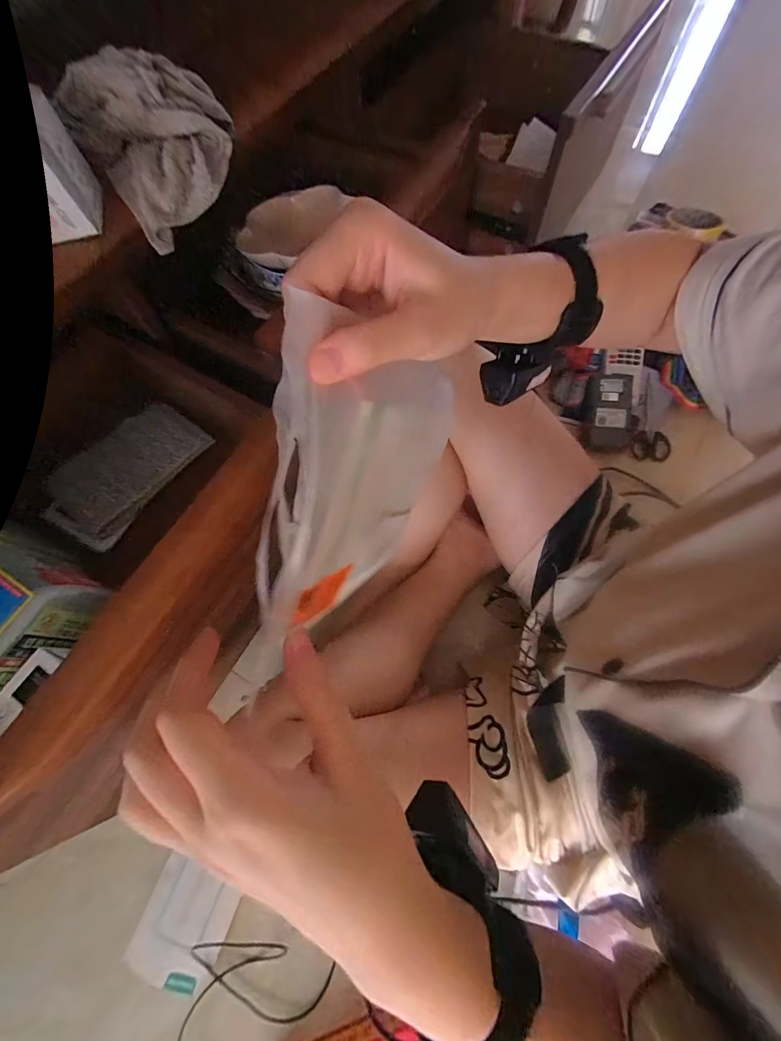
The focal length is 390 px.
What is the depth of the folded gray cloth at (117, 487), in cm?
52.4
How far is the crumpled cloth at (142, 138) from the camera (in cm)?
35.4
